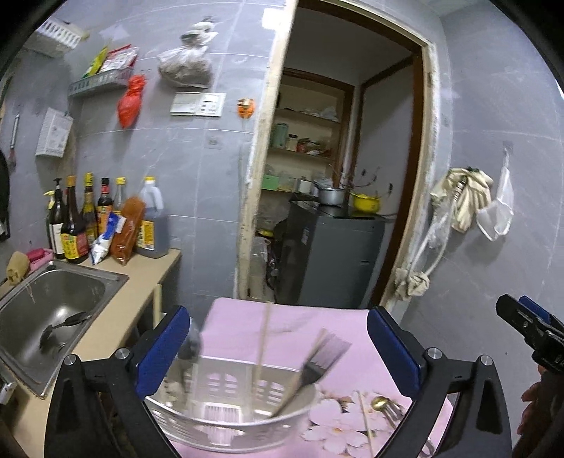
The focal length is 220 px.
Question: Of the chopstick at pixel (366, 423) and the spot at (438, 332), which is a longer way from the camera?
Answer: The spot at (438, 332) is more distant.

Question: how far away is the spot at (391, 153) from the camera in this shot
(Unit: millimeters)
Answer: 1204 millimeters from the camera.

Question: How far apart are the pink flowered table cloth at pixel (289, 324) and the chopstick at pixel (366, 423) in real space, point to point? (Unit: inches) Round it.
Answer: Close to 10 inches.

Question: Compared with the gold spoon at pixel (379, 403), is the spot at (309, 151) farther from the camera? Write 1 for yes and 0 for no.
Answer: 1

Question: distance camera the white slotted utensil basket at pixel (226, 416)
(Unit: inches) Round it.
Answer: About 8 inches.

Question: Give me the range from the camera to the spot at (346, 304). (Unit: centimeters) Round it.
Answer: 137 centimeters, roughly.

